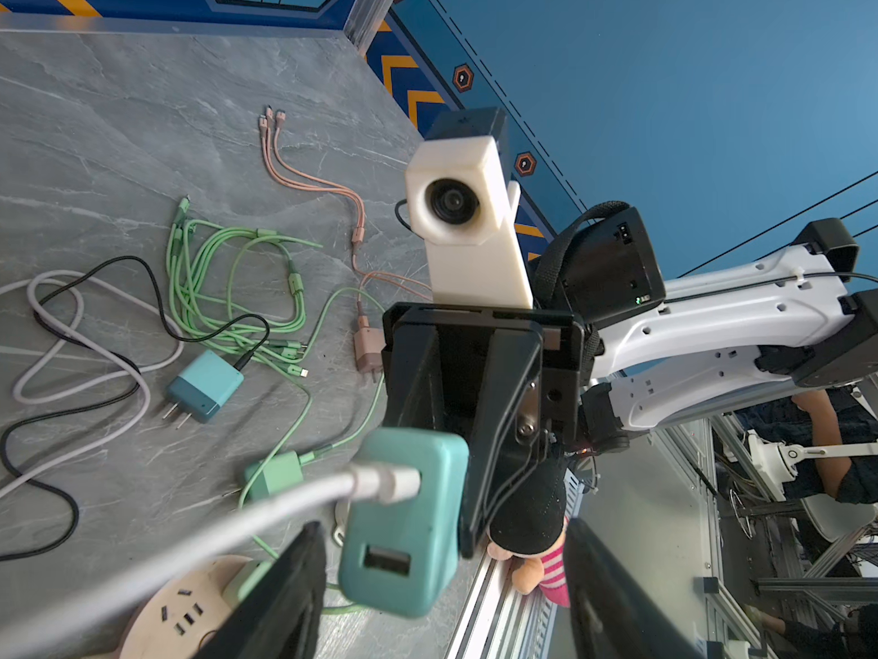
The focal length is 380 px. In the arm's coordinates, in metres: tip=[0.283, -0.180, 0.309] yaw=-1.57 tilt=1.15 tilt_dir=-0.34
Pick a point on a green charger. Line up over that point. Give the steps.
Green charger: pixel (402, 553)
Going straight down, the gripper lands at: (442, 544)
Error right in the picture ~ -0.008 m
Error up in the picture ~ -0.002 m
Picture right, in the arm's axes = (cos(yaw), sin(yaw)) = (cos(-1.57), sin(-1.57)) = (0.001, -1.000)
Picture up, in the arm's axes = (-sin(yaw), cos(yaw)) = (1.000, 0.001)
Move = error right * picture right + error up * picture up = -0.008 * (0.001, -1.000) + (-0.002) * (1.000, 0.001) = (-0.002, 0.008) m
Target = tip + move = (0.283, -0.180) + (-0.002, 0.008) = (0.281, -0.172) m
Distance to move = sqrt((-0.002)**2 + 0.008**2) = 0.008 m
Lined up before the move (within 0.02 m)? 0.008 < 0.02, so yes
